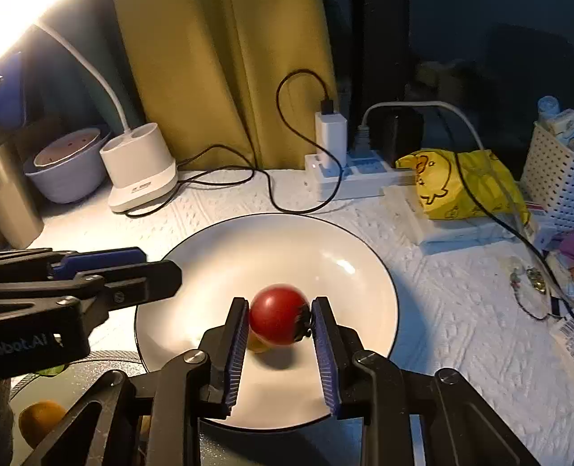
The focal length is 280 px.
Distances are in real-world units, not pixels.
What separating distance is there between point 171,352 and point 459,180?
10.56 inches

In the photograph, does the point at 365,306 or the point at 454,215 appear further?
the point at 454,215

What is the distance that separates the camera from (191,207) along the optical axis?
0.310 meters

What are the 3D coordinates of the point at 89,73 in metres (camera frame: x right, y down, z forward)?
(-0.248, -0.203, 0.238)

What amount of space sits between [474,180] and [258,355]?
0.234 metres

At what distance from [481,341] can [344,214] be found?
18.0 centimetres

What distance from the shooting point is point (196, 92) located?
29.3 cm

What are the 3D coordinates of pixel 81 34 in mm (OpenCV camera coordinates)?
(-248, -243, 198)

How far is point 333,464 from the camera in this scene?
113 mm

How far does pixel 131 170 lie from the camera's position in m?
0.322

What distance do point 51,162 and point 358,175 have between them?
0.431 m

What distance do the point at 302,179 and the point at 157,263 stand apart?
253mm

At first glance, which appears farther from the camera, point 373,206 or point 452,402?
point 373,206

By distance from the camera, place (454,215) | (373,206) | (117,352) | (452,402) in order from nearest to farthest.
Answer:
(452,402) < (117,352) < (454,215) < (373,206)

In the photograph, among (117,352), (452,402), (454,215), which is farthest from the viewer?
(454,215)

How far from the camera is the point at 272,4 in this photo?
210 millimetres

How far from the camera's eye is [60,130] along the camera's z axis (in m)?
0.354

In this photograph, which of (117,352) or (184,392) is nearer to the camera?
(184,392)

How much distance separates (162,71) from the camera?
0.896 feet

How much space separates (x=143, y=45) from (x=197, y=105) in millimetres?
112

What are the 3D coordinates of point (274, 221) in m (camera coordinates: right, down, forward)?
(-0.010, -0.010, 0.239)

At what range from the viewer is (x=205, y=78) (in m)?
0.274

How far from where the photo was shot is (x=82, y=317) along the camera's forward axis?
0.214ft
